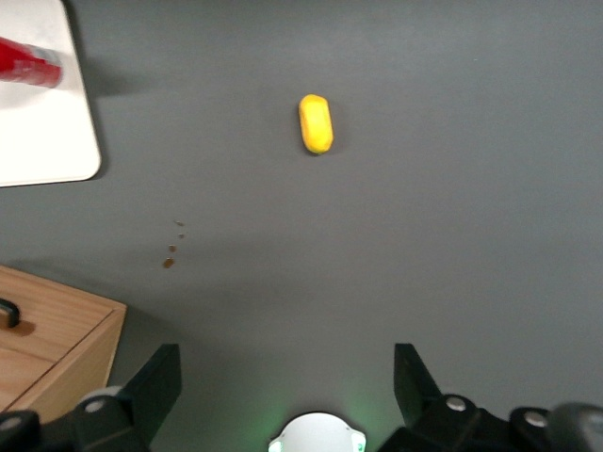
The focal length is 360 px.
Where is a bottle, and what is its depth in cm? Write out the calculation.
Pixel: (28, 64)
Edges: (27, 84), (33, 46)
Span in pixels = √((33 - 27)² + (84 - 46)²) = 38 px
Real span ≈ 5.1 cm
Distance = focal length × real span / span in pixels = 360 × 5.1 / 38 = 48.3 cm
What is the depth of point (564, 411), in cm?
9.5
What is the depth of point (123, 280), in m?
0.615
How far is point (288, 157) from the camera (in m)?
0.564
